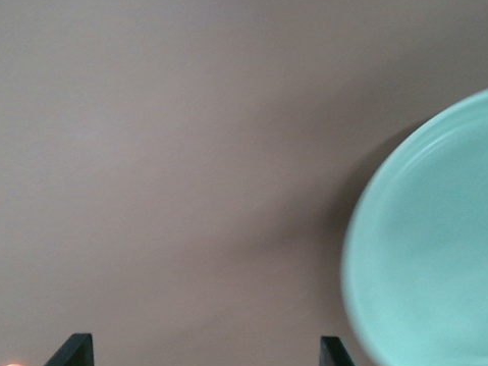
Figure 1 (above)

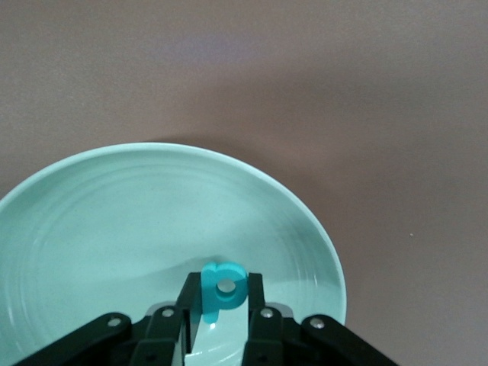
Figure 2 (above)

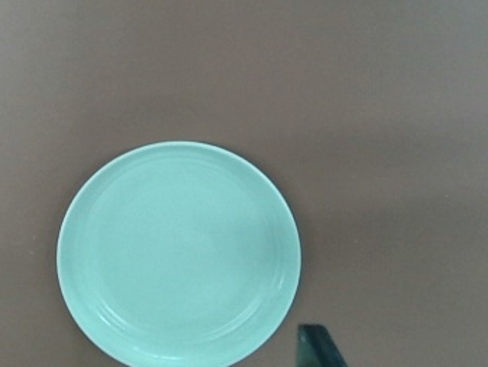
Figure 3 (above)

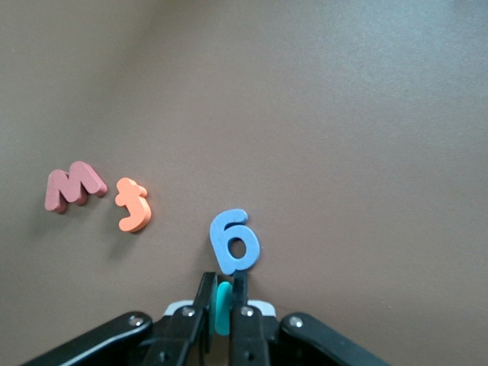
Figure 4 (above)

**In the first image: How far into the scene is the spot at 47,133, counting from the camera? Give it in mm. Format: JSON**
{"answer_mm": 254}

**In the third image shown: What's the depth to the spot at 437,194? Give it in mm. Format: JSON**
{"answer_mm": 487}

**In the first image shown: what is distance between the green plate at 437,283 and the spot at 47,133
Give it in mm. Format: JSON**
{"answer_mm": 271}

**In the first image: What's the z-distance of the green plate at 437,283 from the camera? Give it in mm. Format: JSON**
{"answer_mm": 253}

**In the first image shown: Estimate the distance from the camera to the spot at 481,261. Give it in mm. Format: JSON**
{"answer_mm": 249}

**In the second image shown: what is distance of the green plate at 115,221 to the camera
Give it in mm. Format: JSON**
{"answer_mm": 162}

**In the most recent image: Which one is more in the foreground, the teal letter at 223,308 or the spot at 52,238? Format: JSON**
{"answer": "teal letter at 223,308"}

